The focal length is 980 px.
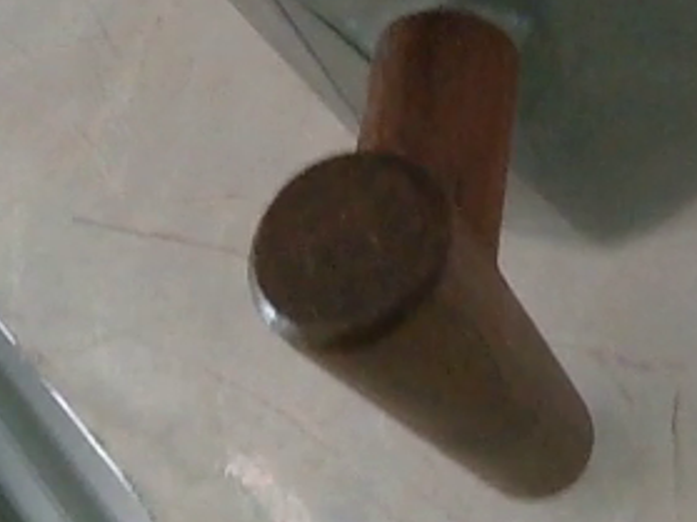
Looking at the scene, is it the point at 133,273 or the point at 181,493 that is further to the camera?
the point at 133,273

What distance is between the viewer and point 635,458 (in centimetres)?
15.8

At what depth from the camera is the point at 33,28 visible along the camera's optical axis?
0.255 metres

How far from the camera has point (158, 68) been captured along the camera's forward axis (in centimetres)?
23.1

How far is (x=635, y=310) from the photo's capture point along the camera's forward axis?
6.46 inches

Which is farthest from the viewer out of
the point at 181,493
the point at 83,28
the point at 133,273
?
the point at 83,28

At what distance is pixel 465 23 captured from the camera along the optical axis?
0.342ft

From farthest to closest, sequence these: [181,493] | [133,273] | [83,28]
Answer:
1. [83,28]
2. [133,273]
3. [181,493]

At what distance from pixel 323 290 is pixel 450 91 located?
0.029 metres

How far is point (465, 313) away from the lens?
8.8cm

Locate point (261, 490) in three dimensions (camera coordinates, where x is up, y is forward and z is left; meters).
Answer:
(-0.043, 0.188, 0.016)

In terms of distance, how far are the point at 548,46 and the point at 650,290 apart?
0.063m

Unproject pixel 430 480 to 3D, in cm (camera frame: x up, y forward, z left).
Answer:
(-3.8, 17.3, -1.5)

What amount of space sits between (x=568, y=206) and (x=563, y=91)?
0.040 meters

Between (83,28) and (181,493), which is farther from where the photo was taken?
(83,28)

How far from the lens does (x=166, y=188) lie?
8.65 inches

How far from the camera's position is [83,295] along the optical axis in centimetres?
22.1

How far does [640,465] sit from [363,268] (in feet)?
0.307

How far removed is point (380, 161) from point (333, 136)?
12.0 cm

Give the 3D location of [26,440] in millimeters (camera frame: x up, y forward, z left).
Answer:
(-38, 216, 67)

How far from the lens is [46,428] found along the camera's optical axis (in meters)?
0.215

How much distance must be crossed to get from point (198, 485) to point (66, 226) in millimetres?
71
